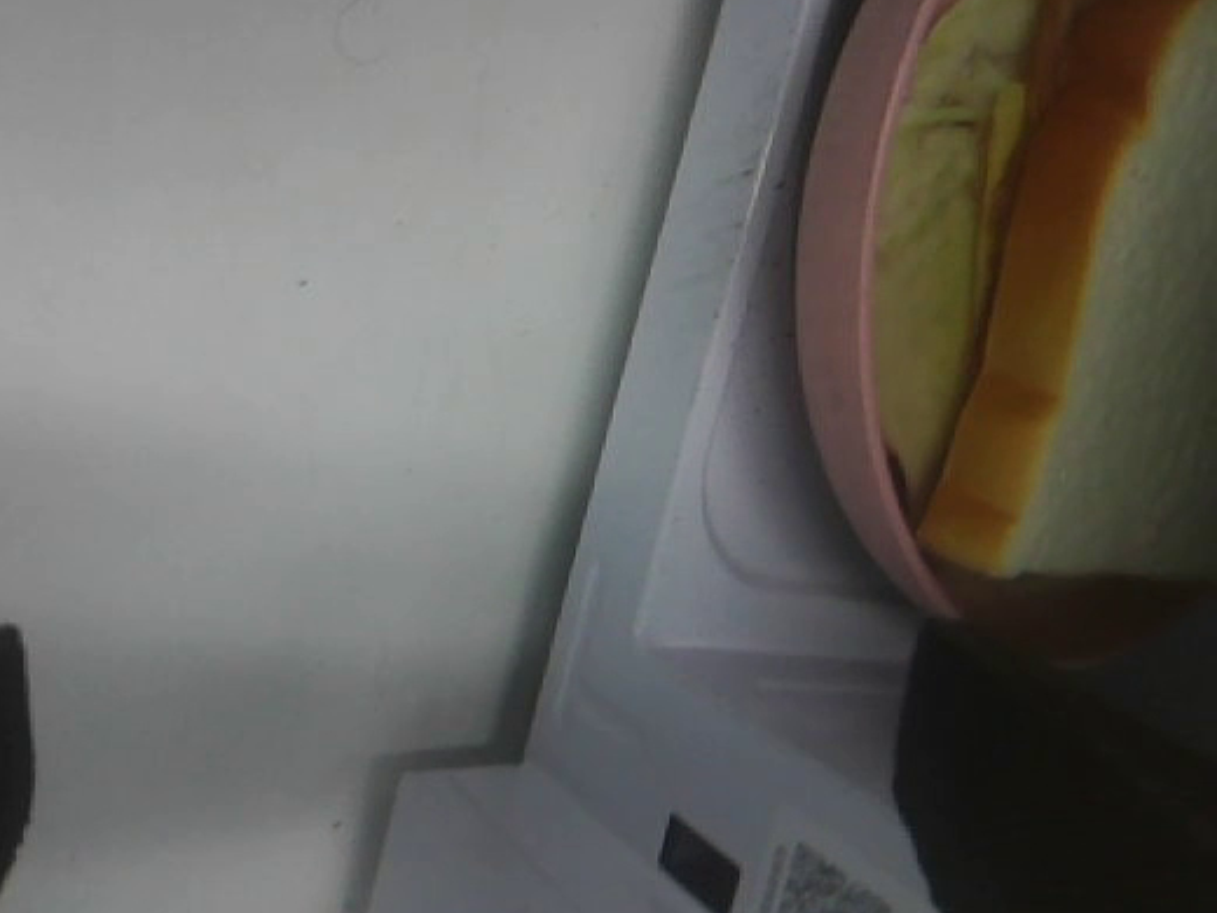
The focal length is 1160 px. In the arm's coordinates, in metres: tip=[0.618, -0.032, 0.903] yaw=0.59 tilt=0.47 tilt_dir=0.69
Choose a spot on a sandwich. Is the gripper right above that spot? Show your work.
Sandwich: pixel (1101, 357)
Spot straight below the gripper: (123, 346)
Offset right in the picture: about 0.192 m
Offset up in the picture: about -0.002 m
Picture right, in the arm's axes = (cos(yaw), sin(yaw)) = (cos(0.59), sin(0.59)) = (0.831, 0.556)
Picture up, in the arm's axes = (-sin(yaw), cos(yaw)) = (-0.556, 0.831)
Move = offset right * picture right + offset up * picture up = 0.192 * (0.831, 0.556) + (-0.002) * (-0.556, 0.831) = (0.161, 0.105) m
Goal = tip + move = (0.618, -0.032) + (0.161, 0.105) = (0.779, 0.073) m
Length of the move = sqrt(0.161^2 + 0.105^2) = 0.192 m
Lined up (within 0.02 m)? 0.192 >= 0.02, so no
